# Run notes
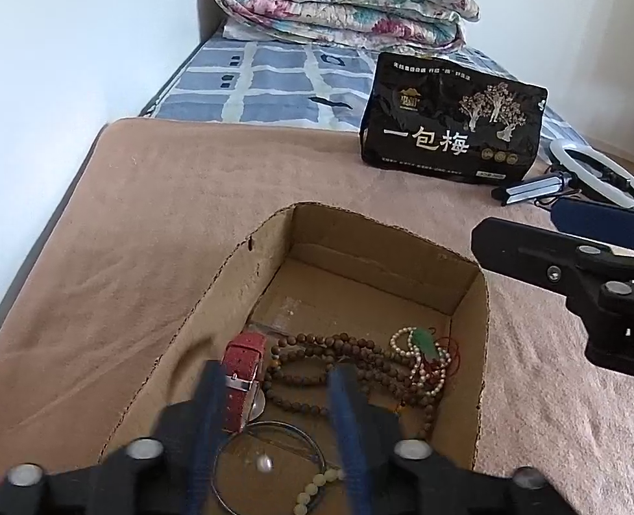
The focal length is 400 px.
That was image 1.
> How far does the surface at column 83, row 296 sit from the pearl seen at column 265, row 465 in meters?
It's about 0.202 m.
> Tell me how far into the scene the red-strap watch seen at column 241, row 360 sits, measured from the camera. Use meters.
Depth: 0.210 m.
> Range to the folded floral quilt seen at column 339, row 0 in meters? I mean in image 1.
Estimated at 0.923 m.
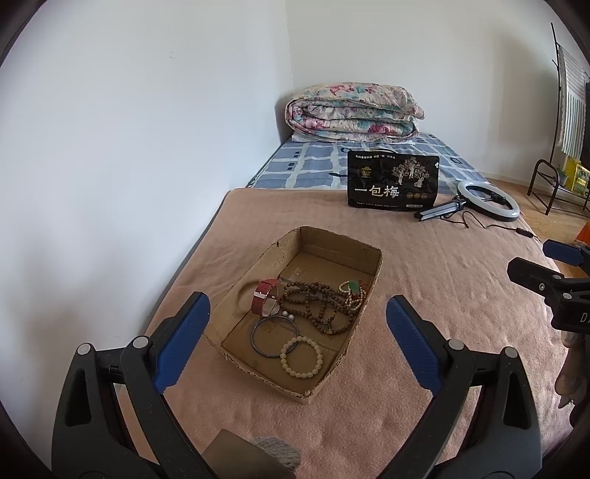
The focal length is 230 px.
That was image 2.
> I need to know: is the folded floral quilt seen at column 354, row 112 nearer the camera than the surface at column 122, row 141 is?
no
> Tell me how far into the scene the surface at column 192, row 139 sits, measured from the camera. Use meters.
That's 0.466 m.
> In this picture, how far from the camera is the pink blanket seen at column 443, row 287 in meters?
Close to 0.341 m.
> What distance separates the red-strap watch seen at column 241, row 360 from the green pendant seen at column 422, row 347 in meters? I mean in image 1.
They're about 0.139 m apart.
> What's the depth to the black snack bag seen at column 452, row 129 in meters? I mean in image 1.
The camera is 0.460 m from the black snack bag seen at column 452, row 129.
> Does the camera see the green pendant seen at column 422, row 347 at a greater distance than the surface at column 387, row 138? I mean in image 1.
no
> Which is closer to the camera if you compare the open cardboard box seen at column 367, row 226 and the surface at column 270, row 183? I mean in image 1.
The open cardboard box seen at column 367, row 226 is in front.
